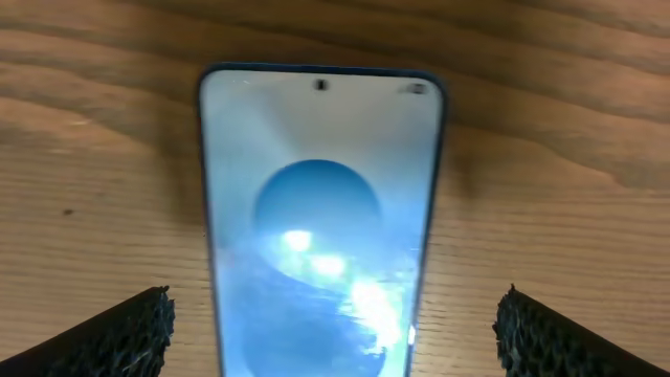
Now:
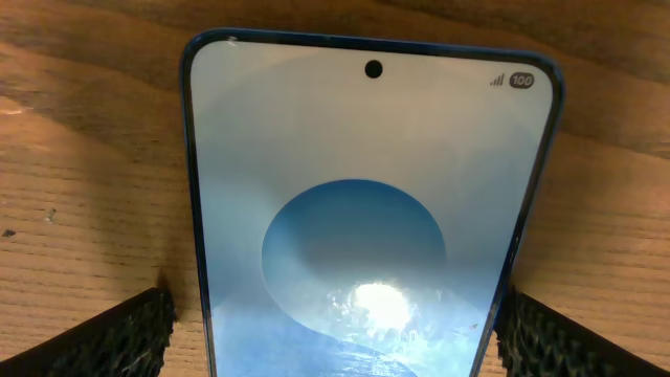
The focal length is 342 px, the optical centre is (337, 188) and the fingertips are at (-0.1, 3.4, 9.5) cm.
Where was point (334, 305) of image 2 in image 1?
[305, 257]
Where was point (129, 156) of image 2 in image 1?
[161, 151]
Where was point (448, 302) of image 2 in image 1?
[390, 251]
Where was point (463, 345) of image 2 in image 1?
[404, 285]
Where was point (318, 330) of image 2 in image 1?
[296, 278]
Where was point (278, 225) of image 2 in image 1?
[264, 194]
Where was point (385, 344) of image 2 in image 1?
[346, 287]
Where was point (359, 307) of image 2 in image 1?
[323, 258]
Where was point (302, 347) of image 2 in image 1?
[283, 293]
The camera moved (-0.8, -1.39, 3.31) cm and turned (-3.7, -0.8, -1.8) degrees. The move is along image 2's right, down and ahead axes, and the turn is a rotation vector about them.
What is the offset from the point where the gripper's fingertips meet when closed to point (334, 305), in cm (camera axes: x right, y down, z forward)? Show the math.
In image 1: (305, 257)
Lens distortion: small
Without the rotation = (305, 257) rotated by (3.7, 0.8, 1.8) degrees = (308, 233)
Disparity in y = 233 − 305 = -72 px
Pixels from centre = 233 − 188 = 45 px
Depth = (focal length × move down − pixels from centre × move ahead) ÷ disparity = (342 × (-1.39) − 45 × 3.31) ÷ (-72) = (-475.38 − 148.95) ÷ (-72) = -624.33 ÷ (-72) = 8.7 cm
Right of the camera = (x − centre x) × depth ÷ focal length = (334 − 337) × 8.7 ÷ 342 = -0.1 cm
Down from the camera = (y − centre y) × depth ÷ focal length = (305 − 188) × 8.7 ÷ 342 = 3.0 cm
From the fingertips = (right, down, depth) − fingertips = (-0.1, 3.0, 8.7) − (-0.1, 3.4, 9.5) = (0.0, -0.4, -0.8) cm
Would the fingertips close on that exact spot? yes
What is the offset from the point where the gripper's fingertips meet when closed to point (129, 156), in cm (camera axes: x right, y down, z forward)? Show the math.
In image 1: (161, 151)
Lens distortion: small
Without the rotation = (161, 151) rotated by (3.7, 0.8, 1.8) degrees = (167, 123)
Disparity in x = 167 − 129 = 38 px
Pixels from centre = 167 − 337 = -170 px
Depth = (focal length × move right − pixels from centre × move ahead) ÷ disparity = (342 × (-0.8) − (-170) × 3.31) ÷ 38 = (-273.6 − (-562.7)) ÷ 38 = 289.1 ÷ 38 = 7.6 cm
Right of the camera = (x − centre x) × depth ÷ focal length = (129 − 337) × 7.6 ÷ 342 = -4.6 cm
Down from the camera = (y − centre y) × depth ÷ focal length = (156 − 188) × 7.6 ÷ 342 = -0.7 cm
From the fingertips = (right, down, depth) − fingertips = (-4.6, -0.7, 7.6) − (-0.1, 3.4, 9.5) = (-4.5, -4.1, -1.9) cm
Would the fingertips close on that exact spot? no
